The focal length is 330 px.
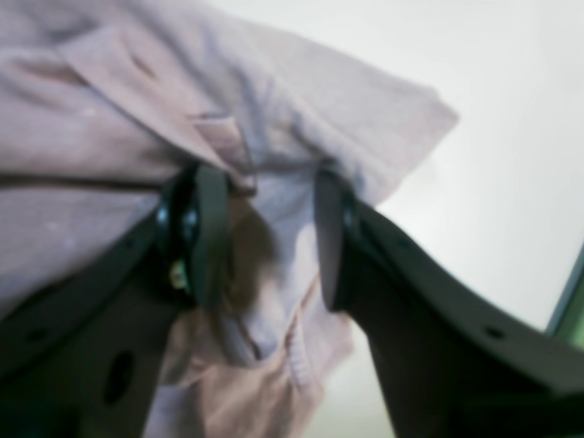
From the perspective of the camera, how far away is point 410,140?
119mm

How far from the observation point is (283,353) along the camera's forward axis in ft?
0.399

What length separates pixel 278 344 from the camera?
12.0cm

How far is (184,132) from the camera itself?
9.6 centimetres

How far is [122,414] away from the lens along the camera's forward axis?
0.072 metres

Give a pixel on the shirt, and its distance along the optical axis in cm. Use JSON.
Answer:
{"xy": [31, 121], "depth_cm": 8.3}

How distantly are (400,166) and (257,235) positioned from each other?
0.181 feet

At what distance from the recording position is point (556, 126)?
0.515 ft

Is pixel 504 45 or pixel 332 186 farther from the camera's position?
pixel 504 45

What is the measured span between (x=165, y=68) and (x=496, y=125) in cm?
13.3

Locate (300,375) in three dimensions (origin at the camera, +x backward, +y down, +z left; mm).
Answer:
(-126, 59, -3)

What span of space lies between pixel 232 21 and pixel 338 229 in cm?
6.7

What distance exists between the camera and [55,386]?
5.2 cm

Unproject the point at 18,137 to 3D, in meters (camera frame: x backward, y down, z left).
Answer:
(-0.083, -0.022, 0.072)

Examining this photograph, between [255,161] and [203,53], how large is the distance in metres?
0.034

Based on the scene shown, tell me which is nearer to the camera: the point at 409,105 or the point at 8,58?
the point at 8,58

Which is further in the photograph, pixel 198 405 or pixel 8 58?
pixel 198 405

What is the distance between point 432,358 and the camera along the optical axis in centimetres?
6.5
